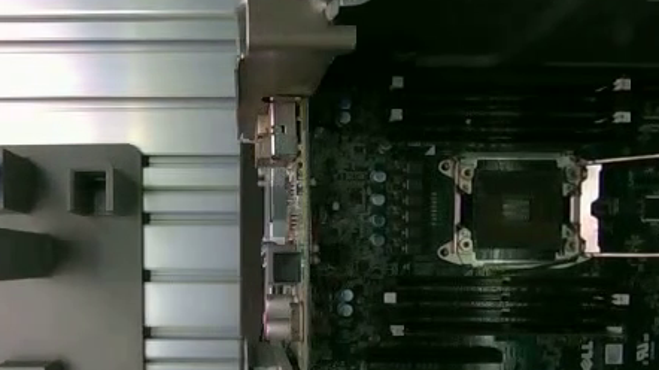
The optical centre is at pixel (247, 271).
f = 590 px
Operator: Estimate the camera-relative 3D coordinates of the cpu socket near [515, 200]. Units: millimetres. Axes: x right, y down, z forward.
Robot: 176, -46, 383
